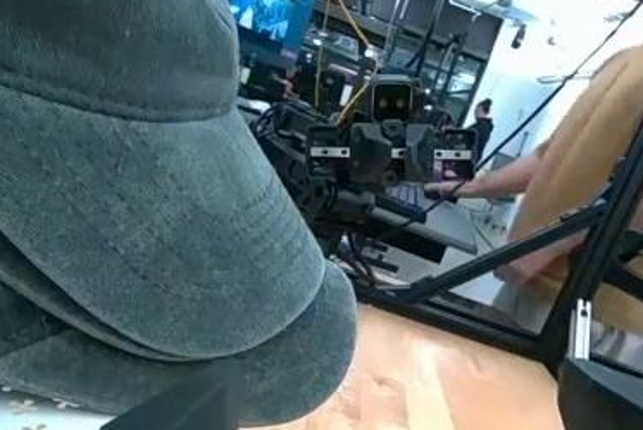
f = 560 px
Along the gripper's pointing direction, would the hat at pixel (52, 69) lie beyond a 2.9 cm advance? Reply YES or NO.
YES
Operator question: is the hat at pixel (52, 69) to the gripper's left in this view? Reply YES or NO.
YES
